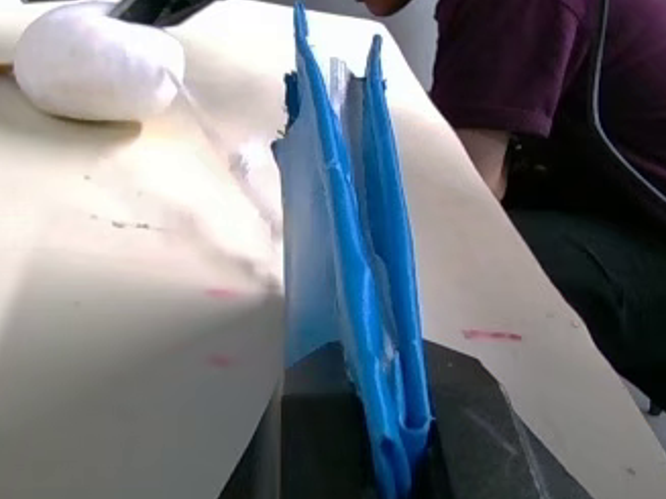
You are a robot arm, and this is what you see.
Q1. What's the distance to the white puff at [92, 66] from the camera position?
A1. 31.7cm

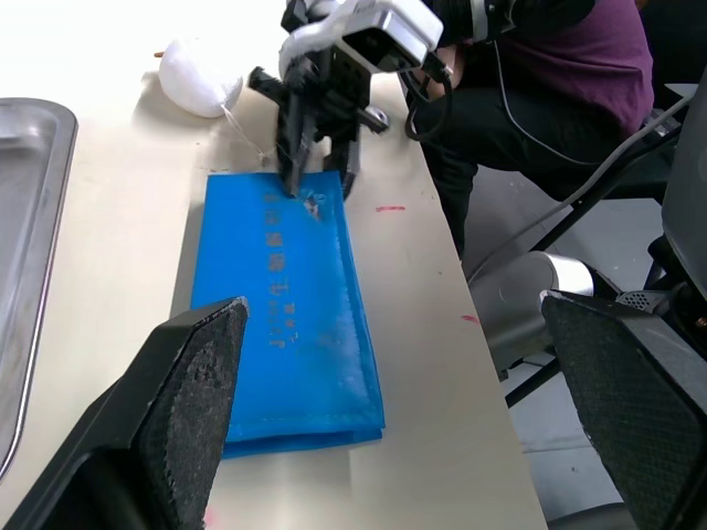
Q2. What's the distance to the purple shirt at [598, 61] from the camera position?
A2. 83.2cm

